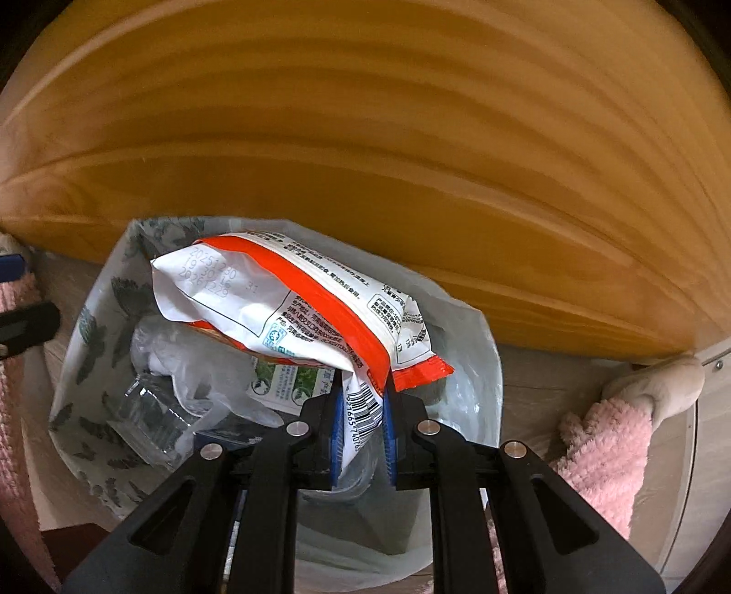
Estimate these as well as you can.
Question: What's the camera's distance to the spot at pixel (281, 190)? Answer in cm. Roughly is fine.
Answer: It's about 14 cm away.

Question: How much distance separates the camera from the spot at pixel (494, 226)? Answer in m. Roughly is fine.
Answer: Around 0.14 m.

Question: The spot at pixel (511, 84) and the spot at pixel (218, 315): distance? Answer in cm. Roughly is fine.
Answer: approx 14 cm

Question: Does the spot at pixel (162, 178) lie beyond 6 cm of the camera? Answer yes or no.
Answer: Yes.

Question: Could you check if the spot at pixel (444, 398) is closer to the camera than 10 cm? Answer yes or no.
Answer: No.

